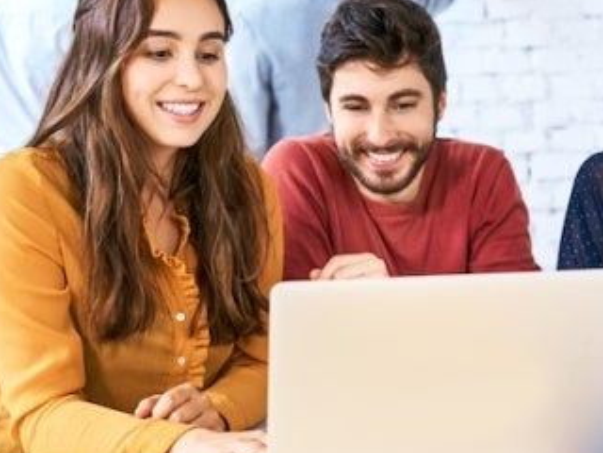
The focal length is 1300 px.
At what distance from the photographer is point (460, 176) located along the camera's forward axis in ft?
7.00

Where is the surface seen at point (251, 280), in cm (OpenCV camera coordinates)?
(-7, 7, 179)

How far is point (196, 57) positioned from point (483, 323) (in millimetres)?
804

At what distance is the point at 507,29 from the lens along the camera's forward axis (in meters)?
3.52

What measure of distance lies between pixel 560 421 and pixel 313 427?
22cm

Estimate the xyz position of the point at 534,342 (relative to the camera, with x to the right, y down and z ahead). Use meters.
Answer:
(0.20, 0.10, 1.10)

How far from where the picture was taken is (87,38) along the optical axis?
1.74 m

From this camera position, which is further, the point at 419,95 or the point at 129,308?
the point at 419,95

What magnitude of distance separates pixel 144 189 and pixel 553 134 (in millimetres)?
1976

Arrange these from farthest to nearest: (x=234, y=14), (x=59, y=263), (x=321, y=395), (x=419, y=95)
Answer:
(x=234, y=14) → (x=419, y=95) → (x=59, y=263) → (x=321, y=395)

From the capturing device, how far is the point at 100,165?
1700mm

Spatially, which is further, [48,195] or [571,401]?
[48,195]

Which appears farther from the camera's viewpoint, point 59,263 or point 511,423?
point 59,263

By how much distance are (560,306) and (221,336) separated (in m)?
0.78

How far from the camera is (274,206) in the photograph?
190 cm

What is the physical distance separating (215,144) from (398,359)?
84cm

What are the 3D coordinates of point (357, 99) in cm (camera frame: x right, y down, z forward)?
(9, -20, 201)

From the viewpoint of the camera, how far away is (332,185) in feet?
6.81

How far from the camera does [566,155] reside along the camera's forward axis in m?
3.51

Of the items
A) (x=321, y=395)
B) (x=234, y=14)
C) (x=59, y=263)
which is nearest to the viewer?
(x=321, y=395)

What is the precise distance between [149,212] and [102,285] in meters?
0.17

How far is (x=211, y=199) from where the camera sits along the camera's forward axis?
1816mm

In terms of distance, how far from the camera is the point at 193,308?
69.0 inches
